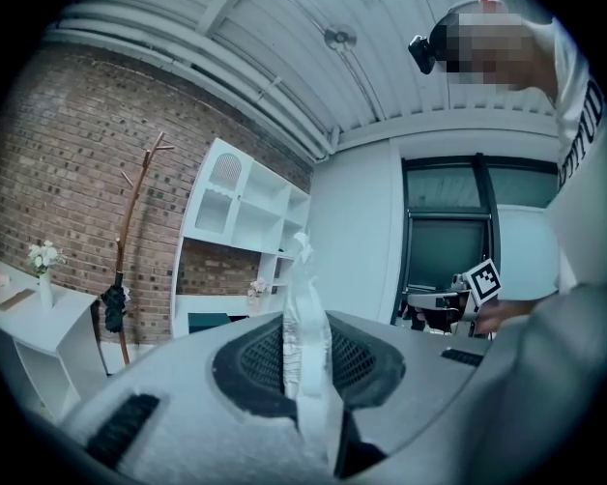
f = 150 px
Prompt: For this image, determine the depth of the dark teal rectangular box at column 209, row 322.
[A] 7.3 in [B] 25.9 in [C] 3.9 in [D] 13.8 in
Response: [B]

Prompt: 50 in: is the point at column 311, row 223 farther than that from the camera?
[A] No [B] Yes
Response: [B]

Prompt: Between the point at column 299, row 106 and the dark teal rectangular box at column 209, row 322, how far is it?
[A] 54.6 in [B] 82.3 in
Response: [B]

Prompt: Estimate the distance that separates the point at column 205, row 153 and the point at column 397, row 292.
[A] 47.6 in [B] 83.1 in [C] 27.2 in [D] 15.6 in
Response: [B]

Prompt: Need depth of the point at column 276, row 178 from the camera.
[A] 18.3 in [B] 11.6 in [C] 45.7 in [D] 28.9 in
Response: [C]

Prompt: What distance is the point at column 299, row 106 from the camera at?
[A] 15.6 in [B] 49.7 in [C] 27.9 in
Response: [B]

